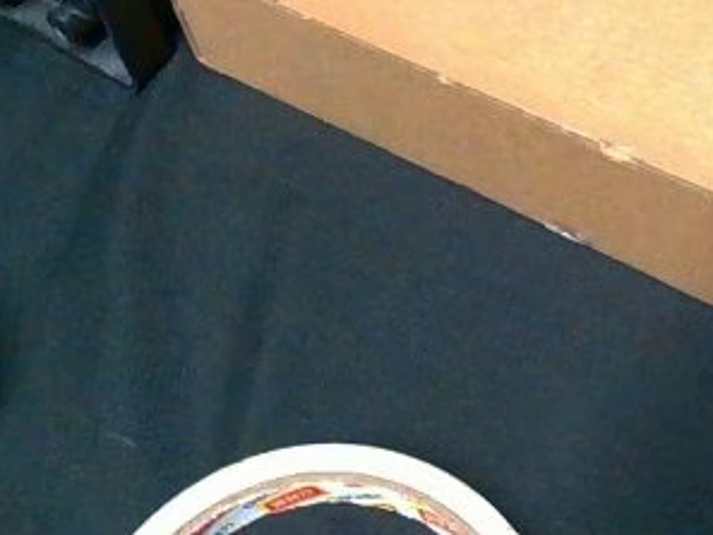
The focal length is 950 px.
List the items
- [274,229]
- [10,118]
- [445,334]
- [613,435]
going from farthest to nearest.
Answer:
[10,118]
[274,229]
[445,334]
[613,435]

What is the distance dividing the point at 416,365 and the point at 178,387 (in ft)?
0.176

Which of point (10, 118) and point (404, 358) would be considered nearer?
point (404, 358)

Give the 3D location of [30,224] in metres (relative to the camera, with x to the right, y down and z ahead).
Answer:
(-0.080, -0.010, 0.253)

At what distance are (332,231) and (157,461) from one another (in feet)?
0.223

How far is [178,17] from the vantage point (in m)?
0.264

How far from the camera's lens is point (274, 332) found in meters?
0.223

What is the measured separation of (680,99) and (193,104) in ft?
0.426

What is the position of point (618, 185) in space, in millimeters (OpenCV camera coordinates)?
(56, -18, 197)

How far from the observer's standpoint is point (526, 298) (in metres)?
0.216

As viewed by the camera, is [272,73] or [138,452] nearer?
[138,452]

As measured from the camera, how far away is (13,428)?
0.221m

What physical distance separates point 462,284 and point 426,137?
3.7 centimetres

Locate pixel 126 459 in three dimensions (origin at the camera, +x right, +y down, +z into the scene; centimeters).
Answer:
(-4.9, 4.2, 21.2)

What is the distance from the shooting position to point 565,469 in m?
0.192

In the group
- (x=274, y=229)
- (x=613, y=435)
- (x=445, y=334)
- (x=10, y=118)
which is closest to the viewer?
(x=613, y=435)

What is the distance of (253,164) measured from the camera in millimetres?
253

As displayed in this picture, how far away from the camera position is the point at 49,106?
27.6cm

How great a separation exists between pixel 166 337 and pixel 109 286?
22mm

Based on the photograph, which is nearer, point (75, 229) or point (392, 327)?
point (392, 327)

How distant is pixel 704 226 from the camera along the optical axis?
18.9 cm

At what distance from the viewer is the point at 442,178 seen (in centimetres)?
24.0

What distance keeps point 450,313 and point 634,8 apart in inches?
4.34
